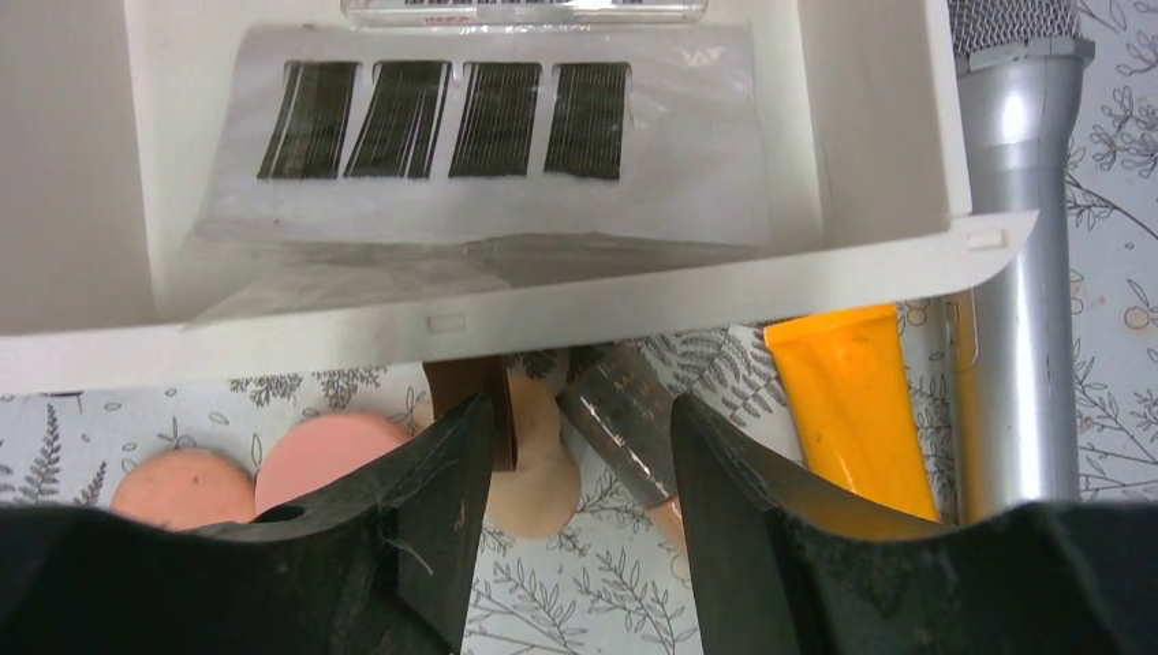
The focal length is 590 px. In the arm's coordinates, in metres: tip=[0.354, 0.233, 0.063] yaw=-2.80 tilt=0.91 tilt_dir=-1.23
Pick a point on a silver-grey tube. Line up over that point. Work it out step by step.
Silver-grey tube: pixel (1011, 333)
Spot straight below the gripper: (583, 398)
Error right in the image: about 0.128 m
Error up in the image: about 0.018 m
Image right, in the arm's axes = (cos(yaw), sin(yaw)) = (cos(-2.80), sin(-2.80)) = (-0.942, -0.335)
Image up, in the arm's axes = (-sin(yaw), cos(yaw)) = (0.335, -0.942)
Move = error right * image right + error up * image up = 0.128 * (-0.942, -0.335) + 0.018 * (0.335, -0.942) = (-0.115, -0.060) m
Goal = tip + move = (0.354, 0.233) + (-0.115, -0.060) = (0.239, 0.173) m
Distance to move = sqrt((-0.115)^2 + (-0.060)^2) = 0.130 m
Lined up to begin with (within 0.02 m)? 0.130 >= 0.02, so no
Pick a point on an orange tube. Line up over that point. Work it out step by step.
Orange tube: pixel (833, 348)
Spot straight below the gripper: (583, 398)
Error right in the image: about 0.084 m
Error up in the image: about 0.015 m
Image right, in the arm's axes = (cos(yaw), sin(yaw)) = (cos(-2.80), sin(-2.80)) = (-0.942, -0.335)
Image up, in the arm's axes = (-sin(yaw), cos(yaw)) = (0.335, -0.942)
Move = error right * image right + error up * image up = 0.084 * (-0.942, -0.335) + 0.015 * (0.335, -0.942) = (-0.074, -0.042) m
Goal = tip + move = (0.354, 0.233) + (-0.074, -0.042) = (0.280, 0.191) m
Distance to move = sqrt((-0.074)^2 + (-0.042)^2) = 0.085 m
Lined up to begin with (within 0.02 m)? 0.085 >= 0.02, so no
